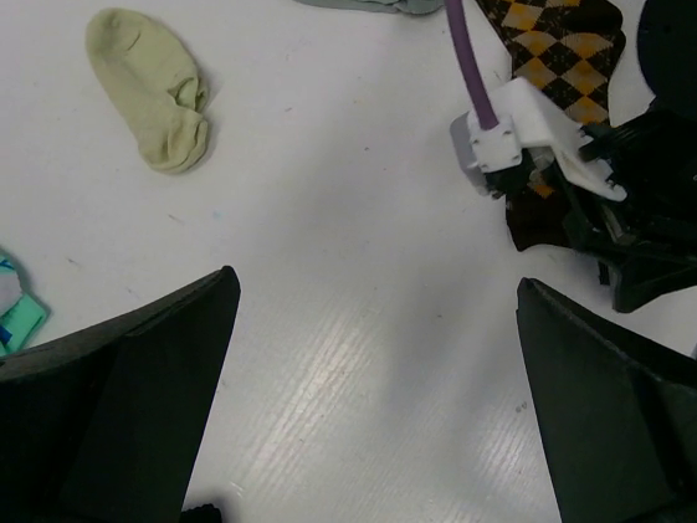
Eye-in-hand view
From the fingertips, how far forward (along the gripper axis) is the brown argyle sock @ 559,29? About 291 mm.
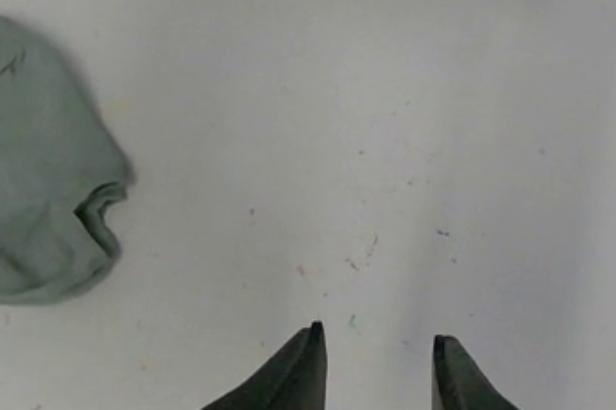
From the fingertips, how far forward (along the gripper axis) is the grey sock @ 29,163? About 187 mm.
